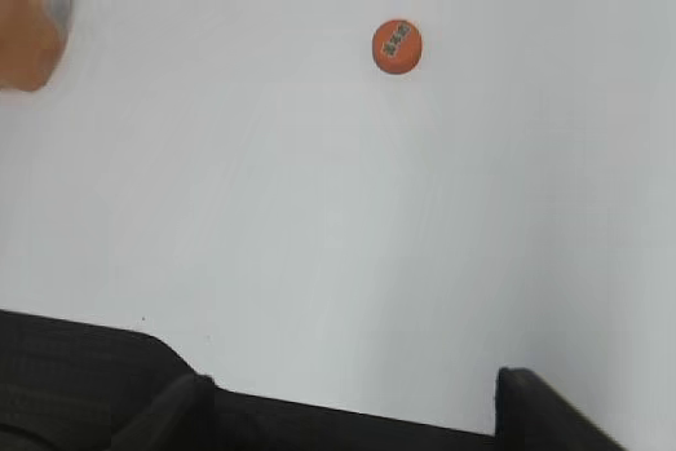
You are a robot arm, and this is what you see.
gripper advance to level with the bottle: 0.282 metres
required vertical fingertip shift to the bottle, wrist frame: Up by 0.049 metres
the bottle horizontal offset from tool tip: Left by 0.188 metres
sideways and up-down gripper shift to the orange cap: Right by 0.031 metres and up by 0.051 metres
fingertips to the orange cap along approach axis: 0.300 metres
